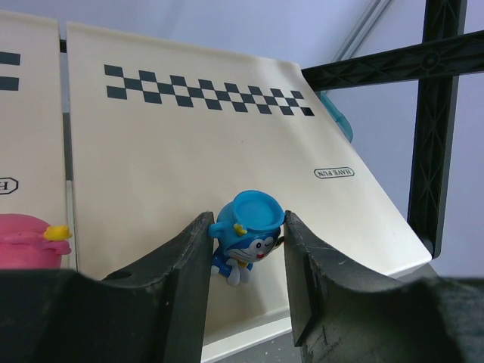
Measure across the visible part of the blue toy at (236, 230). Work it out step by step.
Physical size ≈ 2.7 cm
Endpoints: (218, 216), (266, 254)
Apparent size = √((266 − 218)² + (254 − 216)²) = 61 px
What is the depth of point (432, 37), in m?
0.231
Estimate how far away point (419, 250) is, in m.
0.218
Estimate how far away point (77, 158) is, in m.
0.160
